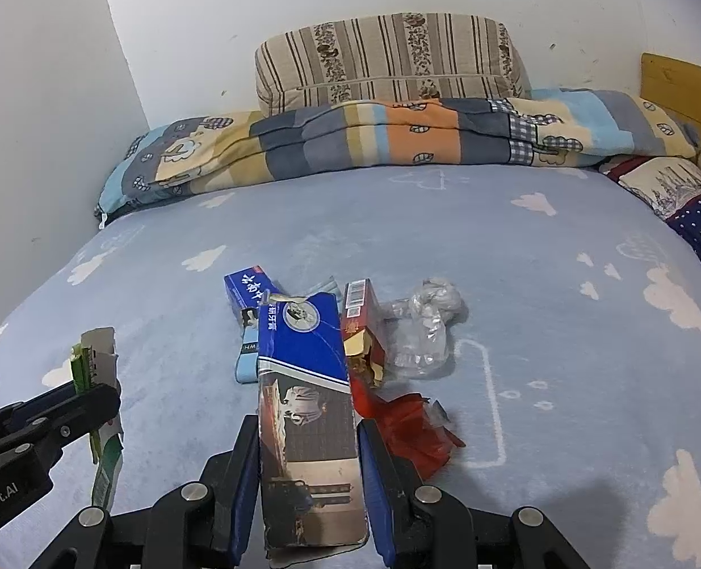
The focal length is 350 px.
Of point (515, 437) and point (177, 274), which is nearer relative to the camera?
point (515, 437)

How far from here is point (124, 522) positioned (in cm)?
5.4

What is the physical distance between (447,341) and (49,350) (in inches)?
23.24

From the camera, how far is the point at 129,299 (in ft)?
1.583

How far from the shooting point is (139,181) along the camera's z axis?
32.55 inches

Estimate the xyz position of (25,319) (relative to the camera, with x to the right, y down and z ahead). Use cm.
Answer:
(-71.9, 4.7, 52.1)

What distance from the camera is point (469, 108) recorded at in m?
0.711

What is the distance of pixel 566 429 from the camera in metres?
0.220

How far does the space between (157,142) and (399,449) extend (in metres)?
1.117

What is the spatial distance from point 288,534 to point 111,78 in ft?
4.788

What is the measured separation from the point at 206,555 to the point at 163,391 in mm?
306

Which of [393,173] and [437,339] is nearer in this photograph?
[437,339]

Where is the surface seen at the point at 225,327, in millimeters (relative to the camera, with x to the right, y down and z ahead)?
(-144, 48, 382)

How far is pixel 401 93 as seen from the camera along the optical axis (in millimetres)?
881

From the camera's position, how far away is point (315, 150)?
0.795 meters

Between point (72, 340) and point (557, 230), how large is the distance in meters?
0.790

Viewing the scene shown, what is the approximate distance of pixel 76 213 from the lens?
0.812 metres

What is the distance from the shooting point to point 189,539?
0.052 m

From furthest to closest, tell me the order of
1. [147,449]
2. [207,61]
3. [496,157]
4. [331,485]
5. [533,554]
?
[207,61]
[496,157]
[147,449]
[331,485]
[533,554]

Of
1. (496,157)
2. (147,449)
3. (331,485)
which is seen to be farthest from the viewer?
(496,157)

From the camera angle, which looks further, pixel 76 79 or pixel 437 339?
pixel 76 79

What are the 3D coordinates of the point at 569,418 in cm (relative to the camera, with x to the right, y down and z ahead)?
(18.2, 9.9, 22.8)

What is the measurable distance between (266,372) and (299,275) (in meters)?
0.346
